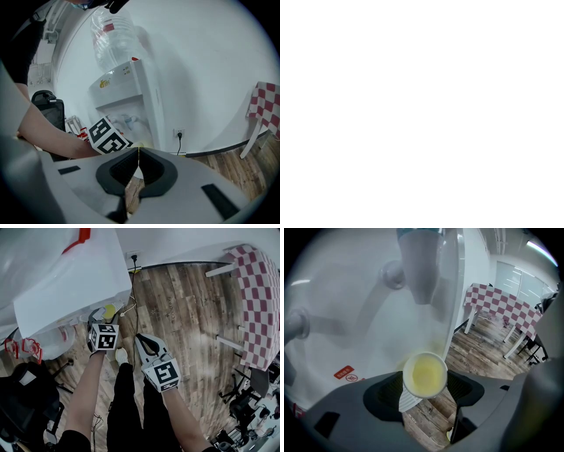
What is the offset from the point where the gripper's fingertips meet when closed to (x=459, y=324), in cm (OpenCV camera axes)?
(54.8, -29.4, 86.1)

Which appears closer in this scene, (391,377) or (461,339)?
(391,377)

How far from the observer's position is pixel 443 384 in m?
0.081

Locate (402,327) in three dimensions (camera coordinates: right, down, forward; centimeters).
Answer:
(-2.7, -1.5, 7.9)

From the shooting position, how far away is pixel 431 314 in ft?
0.307

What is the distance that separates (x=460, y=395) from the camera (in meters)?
0.054

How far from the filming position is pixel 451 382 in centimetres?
7.3

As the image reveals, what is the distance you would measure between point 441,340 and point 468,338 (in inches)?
37.87

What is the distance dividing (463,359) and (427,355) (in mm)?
713

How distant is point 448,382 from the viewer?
78mm

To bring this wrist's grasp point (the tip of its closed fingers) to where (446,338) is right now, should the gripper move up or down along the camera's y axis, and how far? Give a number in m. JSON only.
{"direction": "up", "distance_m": 0.057}

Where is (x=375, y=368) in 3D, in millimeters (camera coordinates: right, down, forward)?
(-70, 41, 78)

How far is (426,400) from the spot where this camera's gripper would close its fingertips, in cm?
50.1

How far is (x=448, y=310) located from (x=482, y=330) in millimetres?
1430

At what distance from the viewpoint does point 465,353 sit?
69.5cm

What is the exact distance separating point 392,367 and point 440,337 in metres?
0.105

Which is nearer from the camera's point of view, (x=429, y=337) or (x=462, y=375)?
(x=462, y=375)

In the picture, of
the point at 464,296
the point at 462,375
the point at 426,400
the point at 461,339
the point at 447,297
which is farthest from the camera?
the point at 461,339

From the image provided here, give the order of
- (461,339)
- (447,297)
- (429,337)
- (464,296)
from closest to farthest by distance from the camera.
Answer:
(447,297) < (429,337) < (464,296) < (461,339)

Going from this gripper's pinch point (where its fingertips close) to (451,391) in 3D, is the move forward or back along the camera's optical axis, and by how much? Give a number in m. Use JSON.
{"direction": "back", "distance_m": 0.039}

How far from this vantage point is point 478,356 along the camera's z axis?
644 mm

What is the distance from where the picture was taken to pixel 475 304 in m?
0.637

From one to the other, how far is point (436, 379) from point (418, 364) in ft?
0.114

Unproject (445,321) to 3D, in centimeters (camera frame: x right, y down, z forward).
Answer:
(3.7, -3.3, 11.0)

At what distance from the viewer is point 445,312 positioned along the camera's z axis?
3.93 inches

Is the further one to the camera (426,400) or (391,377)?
(426,400)

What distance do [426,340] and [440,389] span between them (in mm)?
81
